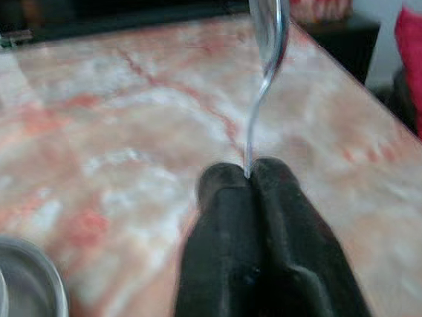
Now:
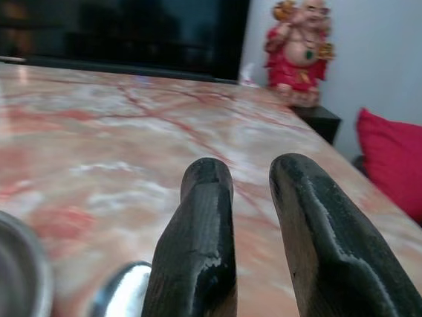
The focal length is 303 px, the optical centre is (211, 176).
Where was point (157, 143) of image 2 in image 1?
[164, 119]
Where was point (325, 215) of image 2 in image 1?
on the gripper
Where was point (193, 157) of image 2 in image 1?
[200, 129]
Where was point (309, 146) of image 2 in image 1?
[329, 87]
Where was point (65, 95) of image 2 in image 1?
[70, 79]
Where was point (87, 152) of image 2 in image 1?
[96, 144]
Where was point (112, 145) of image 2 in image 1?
[120, 131]
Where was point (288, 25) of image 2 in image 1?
out of view
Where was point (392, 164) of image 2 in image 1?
out of view
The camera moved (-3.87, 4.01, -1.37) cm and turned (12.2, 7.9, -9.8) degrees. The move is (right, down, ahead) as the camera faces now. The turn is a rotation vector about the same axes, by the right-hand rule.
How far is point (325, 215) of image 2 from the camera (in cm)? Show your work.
Match in image 1: it moves with the camera, so can't triangulate
Estimated depth ≈ 6.5 cm
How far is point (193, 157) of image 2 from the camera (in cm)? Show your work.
Match in image 1: (200, 129)
Lens distortion: small
Corrected for the turn = (200, 129) rotated by (-12.2, -7.9, 9.8) degrees = (161, 189)
Shift in x = 161 − 193 = -32 px
Pixels from centre = 161 − 211 = -50 px
Depth = (focal length × move right − pixels from centre × move ahead) / shift = (303 × (-3.87) − (-50) × (-1.37)) / (-32) = (-1172.61 − 68.5) / (-32) = -1241.11 / (-32) = 38.8 cm
